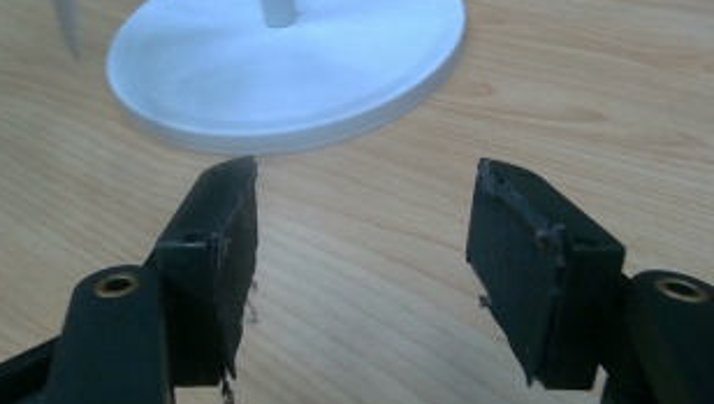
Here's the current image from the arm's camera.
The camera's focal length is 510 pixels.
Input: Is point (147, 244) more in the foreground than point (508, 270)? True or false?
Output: False.
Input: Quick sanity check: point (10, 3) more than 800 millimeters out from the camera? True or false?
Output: False.
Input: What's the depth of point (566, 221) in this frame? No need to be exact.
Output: Approximately 80 millimeters.
